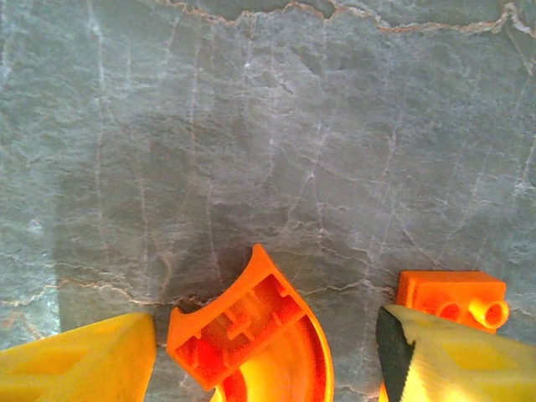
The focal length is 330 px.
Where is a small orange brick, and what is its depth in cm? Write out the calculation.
Position in the image: (452, 296)
Endpoints: (400, 276), (509, 309)
Size in pixels = sqrt((509 - 400)^2 + (309 - 276)^2) = 114 px
Real size: about 3.3 cm
Distance from the camera = focal length * real size / size in pixels = 330 * 3.3 / 114 = 9.6 cm
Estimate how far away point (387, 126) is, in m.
0.095
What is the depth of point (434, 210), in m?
0.104
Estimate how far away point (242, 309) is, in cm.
8.2
